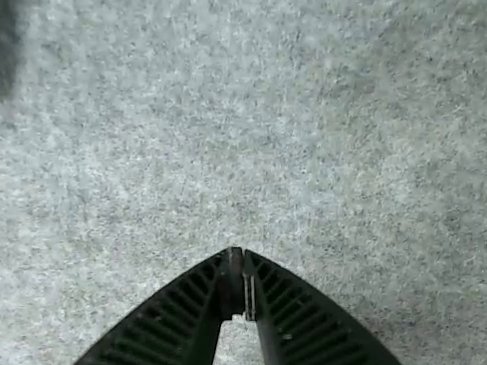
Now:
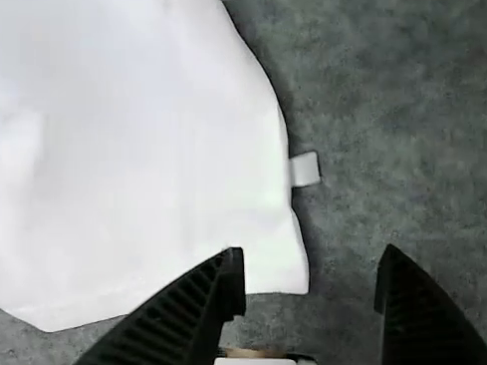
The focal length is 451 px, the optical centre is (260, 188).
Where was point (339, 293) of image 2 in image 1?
hidden
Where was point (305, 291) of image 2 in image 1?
hidden
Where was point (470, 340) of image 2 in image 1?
on the gripper
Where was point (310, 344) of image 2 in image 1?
out of view
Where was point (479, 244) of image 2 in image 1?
out of view
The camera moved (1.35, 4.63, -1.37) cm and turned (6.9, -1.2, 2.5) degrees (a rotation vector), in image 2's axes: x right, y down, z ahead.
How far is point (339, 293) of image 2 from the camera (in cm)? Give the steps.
Same point in image 1: hidden, so can't triangulate
Depth by eye ≈ 22.9 cm
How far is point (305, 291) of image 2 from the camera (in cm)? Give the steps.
Same point in image 1: hidden, so can't triangulate
Depth by eye ≈ 22.8 cm
